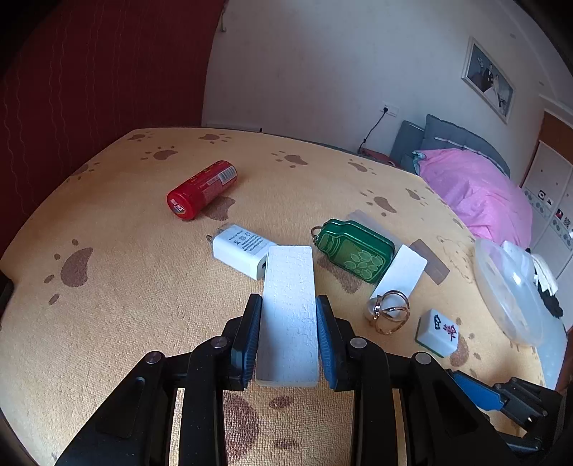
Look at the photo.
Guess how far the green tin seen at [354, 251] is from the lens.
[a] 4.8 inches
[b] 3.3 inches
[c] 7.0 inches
[c]
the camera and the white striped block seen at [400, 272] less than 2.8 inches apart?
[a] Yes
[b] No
[b]
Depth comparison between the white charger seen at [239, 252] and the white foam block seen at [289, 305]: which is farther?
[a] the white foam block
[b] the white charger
[b]
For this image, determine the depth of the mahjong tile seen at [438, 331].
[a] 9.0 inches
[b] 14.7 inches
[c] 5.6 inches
[c]
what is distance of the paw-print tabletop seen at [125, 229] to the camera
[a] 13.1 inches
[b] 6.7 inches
[b]
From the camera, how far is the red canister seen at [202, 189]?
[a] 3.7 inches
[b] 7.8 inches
[b]
